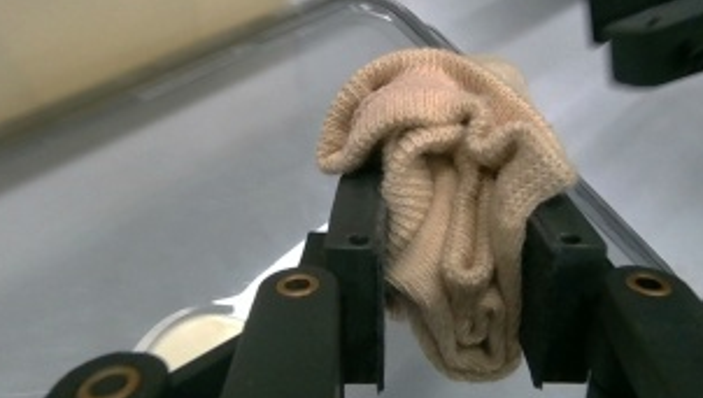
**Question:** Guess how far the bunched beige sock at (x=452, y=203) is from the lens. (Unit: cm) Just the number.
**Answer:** 8.4

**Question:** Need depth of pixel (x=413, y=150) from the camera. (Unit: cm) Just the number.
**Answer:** 8.1

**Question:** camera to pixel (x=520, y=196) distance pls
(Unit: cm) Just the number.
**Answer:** 7.6

